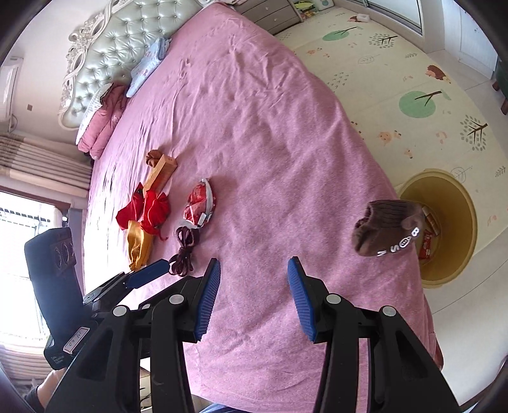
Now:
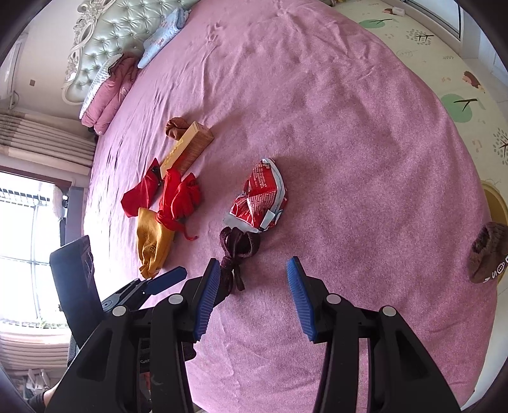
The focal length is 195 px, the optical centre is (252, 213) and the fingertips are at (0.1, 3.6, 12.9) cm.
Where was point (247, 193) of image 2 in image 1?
[190, 203]
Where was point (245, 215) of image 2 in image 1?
[190, 218]
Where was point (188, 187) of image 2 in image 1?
[160, 202]
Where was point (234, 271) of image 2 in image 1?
[187, 257]
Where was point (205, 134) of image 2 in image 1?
[171, 164]
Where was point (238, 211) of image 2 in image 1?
[187, 215]
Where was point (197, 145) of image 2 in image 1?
[166, 171]
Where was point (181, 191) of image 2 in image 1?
[154, 205]
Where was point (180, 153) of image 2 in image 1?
[155, 178]
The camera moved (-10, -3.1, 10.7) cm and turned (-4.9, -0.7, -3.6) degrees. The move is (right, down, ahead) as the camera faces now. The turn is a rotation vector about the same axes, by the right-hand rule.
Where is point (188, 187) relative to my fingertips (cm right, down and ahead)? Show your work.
In image 1: (160, 202)
Lens distortion: too large to triangulate
Estimated depth ≈ 29.9 cm
Right of the camera ≈ -10.3 cm
Down from the camera ≈ -4.1 cm
Offset = (right, down, depth) - fingertips = (-10.3, -4.1, 29.9) - (0.1, 3.6, 12.9) = (-10.4, -7.7, 17.0) cm
Between the fingers? no
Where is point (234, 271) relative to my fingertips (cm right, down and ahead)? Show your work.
In image 1: (187, 257)
Lens distortion: too large to triangulate
Estimated depth ≈ 24.6 cm
Right of the camera ≈ -2.4 cm
Down from the camera ≈ 7.5 cm
Offset = (right, down, depth) - fingertips = (-2.4, 7.5, 24.6) - (0.1, 3.6, 12.9) = (-2.5, 3.9, 11.7) cm
Between the fingers? no
